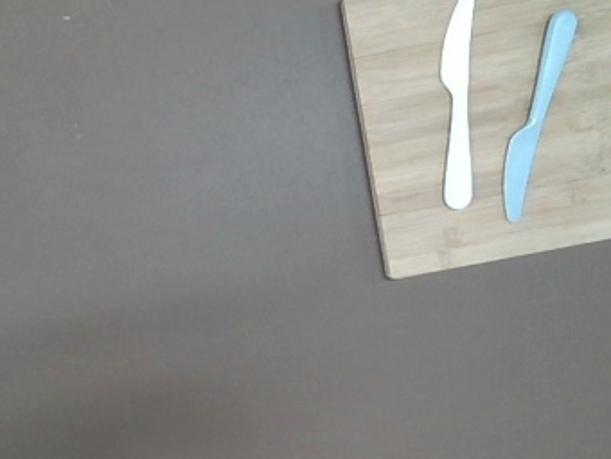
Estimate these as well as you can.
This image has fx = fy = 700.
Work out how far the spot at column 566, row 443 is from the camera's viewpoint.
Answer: ~64.1 cm
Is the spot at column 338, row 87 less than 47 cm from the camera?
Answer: no
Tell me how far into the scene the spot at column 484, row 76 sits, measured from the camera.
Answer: ~60.7 cm
